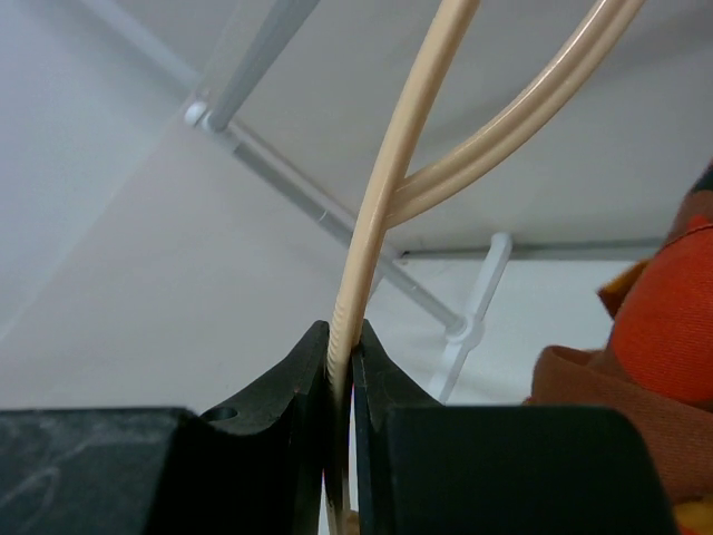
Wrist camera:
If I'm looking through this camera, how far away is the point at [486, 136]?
93 mm

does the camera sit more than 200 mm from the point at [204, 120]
yes

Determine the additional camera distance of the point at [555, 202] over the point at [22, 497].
573 mm

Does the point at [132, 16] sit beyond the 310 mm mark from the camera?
yes

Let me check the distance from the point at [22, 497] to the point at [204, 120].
493 mm

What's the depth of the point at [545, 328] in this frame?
601 mm

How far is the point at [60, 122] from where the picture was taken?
755 mm

